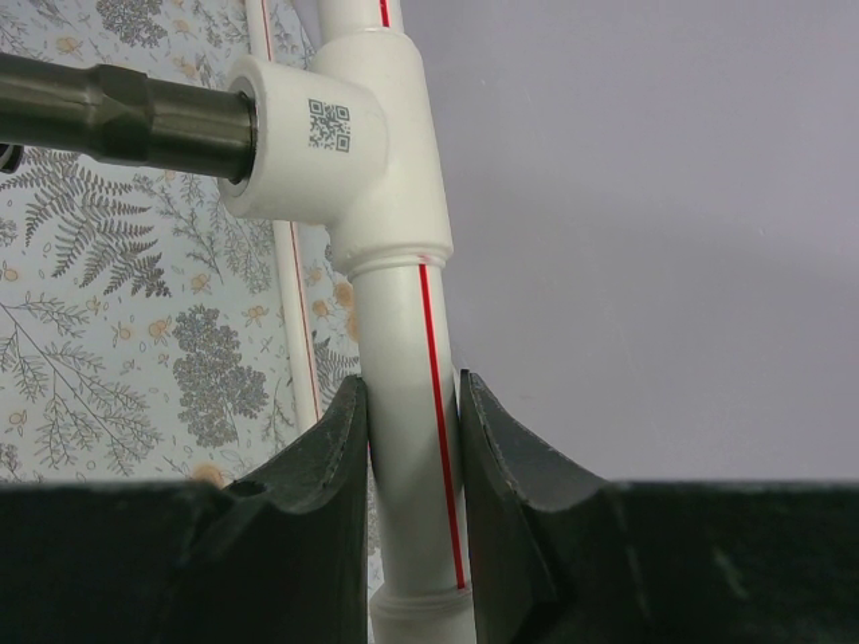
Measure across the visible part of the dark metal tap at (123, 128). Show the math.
Real span ≈ 2.0 cm
Edges: (119, 164), (132, 69)
Span in pixels = √((132 - 119)² + (164 - 69)²) = 96 px
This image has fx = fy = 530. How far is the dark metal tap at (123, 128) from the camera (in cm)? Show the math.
Depth = focal length · real span / span in pixels = 530 · 2.0 / 96 = 11.0 cm
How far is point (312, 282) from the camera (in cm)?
58.1
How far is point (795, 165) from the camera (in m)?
0.425
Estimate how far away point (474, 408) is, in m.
0.114
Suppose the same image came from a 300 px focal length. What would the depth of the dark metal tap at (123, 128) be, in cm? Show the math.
Depth = focal length · real span / span in pixels = 300 · 2.0 / 96 = 6.2 cm
